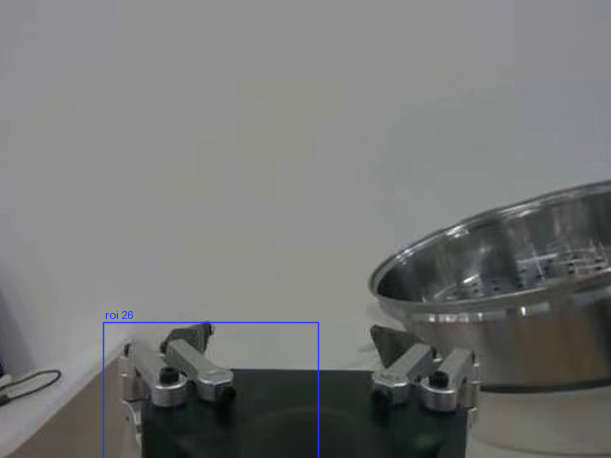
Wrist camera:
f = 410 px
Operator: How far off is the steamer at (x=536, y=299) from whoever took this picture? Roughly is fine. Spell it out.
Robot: twenty-eight centimetres
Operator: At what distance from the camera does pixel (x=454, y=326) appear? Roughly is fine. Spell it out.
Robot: thirty-one centimetres
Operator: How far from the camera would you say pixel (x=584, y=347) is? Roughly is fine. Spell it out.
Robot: twenty-eight centimetres
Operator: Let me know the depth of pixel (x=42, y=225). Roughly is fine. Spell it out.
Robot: seventy-three centimetres
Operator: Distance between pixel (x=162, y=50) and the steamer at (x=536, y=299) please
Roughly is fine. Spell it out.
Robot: sixty-seven centimetres
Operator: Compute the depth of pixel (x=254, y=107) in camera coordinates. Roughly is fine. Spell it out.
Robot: seventy centimetres
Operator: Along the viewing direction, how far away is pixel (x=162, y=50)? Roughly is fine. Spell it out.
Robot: sixty-nine centimetres
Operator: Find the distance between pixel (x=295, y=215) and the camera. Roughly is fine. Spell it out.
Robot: seventy-two centimetres
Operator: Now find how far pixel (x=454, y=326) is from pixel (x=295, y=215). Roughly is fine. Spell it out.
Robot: forty-four centimetres
